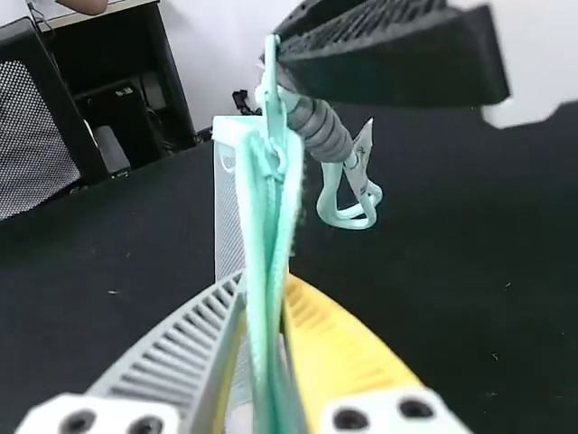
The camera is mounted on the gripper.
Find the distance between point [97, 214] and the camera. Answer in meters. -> 0.430 m
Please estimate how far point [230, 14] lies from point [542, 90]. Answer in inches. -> 72.5 in
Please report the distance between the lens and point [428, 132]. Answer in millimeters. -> 456 mm
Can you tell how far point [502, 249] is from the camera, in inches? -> 13.4 in
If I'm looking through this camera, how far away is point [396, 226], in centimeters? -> 36.8 cm
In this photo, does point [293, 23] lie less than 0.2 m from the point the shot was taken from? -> yes
